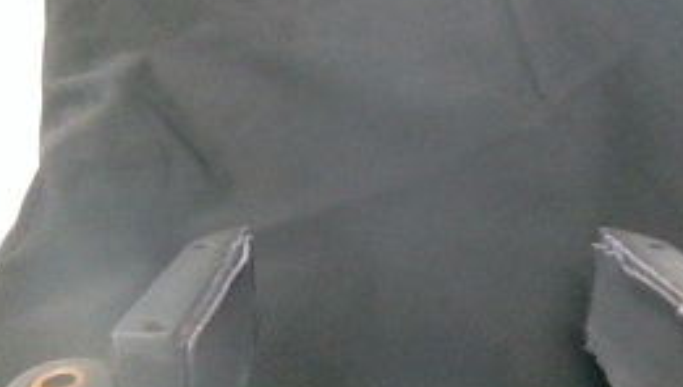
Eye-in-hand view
**Point (x=417, y=249) and the flat cloth at (x=380, y=84): which of them is farther from the lens?**
the flat cloth at (x=380, y=84)

**I'd like to know which is nearer the camera: point (x=671, y=288) or point (x=336, y=213).**
point (x=671, y=288)

**What is the distance between the camera and point (x=440, y=299) (cm)? A rough figure will do.**
12cm

**depth of point (x=255, y=92)
Use cm. A rough figure will do.**
18cm

**distance camera point (x=427, y=207)
Use cm. A rough figure will do.**
14cm

**Check: point (x=111, y=124) nearer than 28cm to camera?**
yes

**Calculate the distance from point (x=255, y=92) to the flat cloth at (x=380, y=84). Use cm. A rough figure will do.**
4cm

